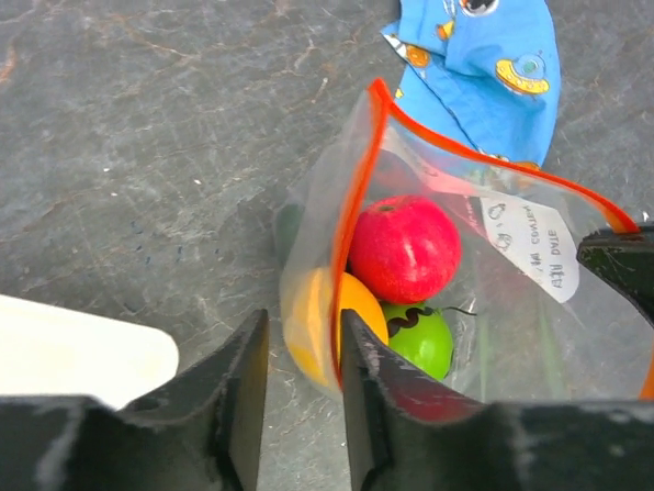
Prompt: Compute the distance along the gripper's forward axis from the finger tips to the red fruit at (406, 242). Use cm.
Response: 11.3 cm ahead.

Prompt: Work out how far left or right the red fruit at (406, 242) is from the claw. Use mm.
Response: 68 mm to the right, more or less.

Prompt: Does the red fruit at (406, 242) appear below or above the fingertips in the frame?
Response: The red fruit at (406, 242) appears above the fingertips in the frame.

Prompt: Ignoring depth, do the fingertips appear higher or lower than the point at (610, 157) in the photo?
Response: In the photo, the fingertips appear lower than the point at (610, 157).

